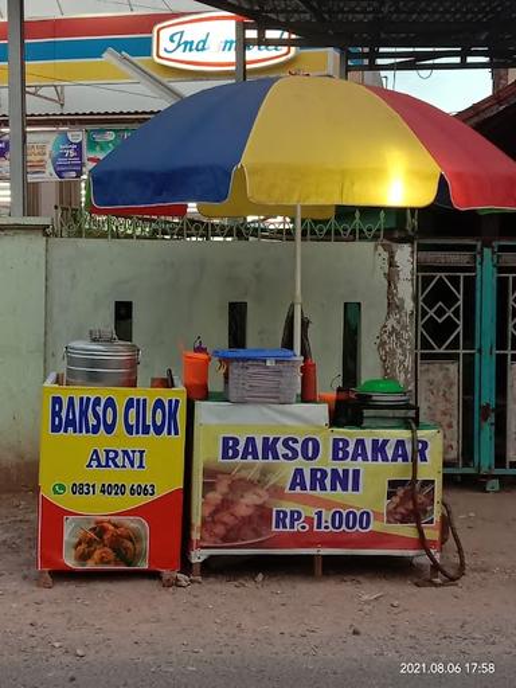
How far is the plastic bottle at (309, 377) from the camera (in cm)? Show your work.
Opposite edges: (309, 358), (309, 402)
Actual span ≈ 25.2 cm
Span in the image = 402 - 358 = 44 px
Focal length ≈ 870 px
Distance from the camera = focal length · actual span / span in the image = 870 · 25.2 / 44 = 498.3 cm
